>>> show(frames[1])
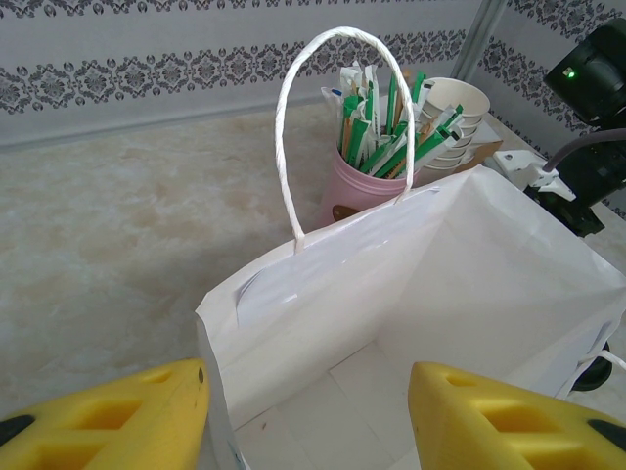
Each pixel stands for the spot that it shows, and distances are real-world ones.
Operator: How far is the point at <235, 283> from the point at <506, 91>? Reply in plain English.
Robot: It's about 93.0 cm.
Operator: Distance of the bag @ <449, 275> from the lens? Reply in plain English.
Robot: Roughly 31.4 cm from the viewpoint.
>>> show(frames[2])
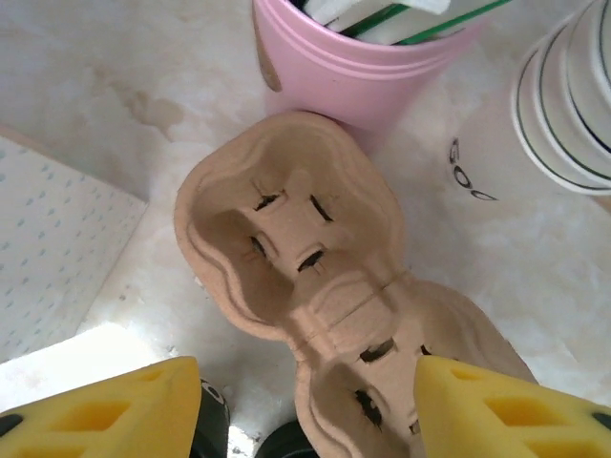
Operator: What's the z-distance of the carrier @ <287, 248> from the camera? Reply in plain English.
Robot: Approximately 23.1 cm.
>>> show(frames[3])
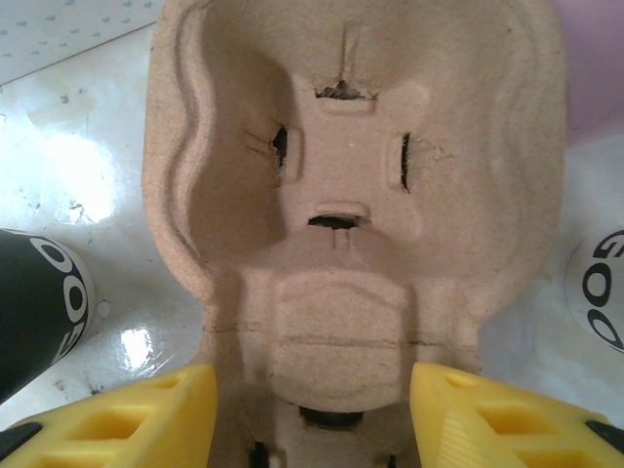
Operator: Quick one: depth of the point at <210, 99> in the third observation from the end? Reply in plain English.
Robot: 71.4 cm, roughly.
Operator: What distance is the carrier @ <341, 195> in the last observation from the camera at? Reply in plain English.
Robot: 13.7 cm.
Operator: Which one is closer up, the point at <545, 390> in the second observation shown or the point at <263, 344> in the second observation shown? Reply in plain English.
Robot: Going with the point at <545, 390> in the second observation shown.
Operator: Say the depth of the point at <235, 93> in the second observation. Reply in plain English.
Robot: The depth is 28.4 cm.
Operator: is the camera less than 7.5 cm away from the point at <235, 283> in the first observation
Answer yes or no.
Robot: no
